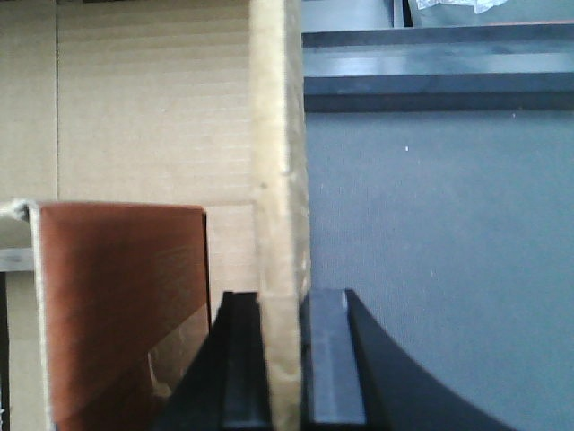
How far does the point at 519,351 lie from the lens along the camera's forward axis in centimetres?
48.6

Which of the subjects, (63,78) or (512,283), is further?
(512,283)

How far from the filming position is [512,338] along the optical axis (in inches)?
19.44

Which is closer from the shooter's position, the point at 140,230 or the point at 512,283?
the point at 140,230

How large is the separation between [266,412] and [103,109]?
25.3cm

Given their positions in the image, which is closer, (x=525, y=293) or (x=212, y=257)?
(x=212, y=257)

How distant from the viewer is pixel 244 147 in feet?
0.912

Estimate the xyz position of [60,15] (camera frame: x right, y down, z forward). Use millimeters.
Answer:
(-143, -118, 284)

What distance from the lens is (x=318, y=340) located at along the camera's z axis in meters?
0.087

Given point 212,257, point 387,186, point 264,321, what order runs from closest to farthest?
point 264,321
point 212,257
point 387,186

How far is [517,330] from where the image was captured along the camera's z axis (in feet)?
1.635

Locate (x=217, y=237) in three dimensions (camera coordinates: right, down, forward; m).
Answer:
(-0.042, 0.022, 0.270)

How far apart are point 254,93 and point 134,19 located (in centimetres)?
24.1

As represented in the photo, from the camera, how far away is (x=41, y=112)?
0.284 metres

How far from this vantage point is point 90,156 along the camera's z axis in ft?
0.913

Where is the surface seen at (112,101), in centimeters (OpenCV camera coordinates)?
(-10.9, -6.3, 28.0)

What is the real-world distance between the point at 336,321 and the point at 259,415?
0.027 m

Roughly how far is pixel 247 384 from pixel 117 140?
233 mm

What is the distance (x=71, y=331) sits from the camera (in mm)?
108

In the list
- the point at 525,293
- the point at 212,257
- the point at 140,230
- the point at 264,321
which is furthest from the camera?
the point at 525,293

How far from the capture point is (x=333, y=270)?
515 mm

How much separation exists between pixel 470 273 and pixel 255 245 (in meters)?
0.355

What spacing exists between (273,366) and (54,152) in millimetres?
257
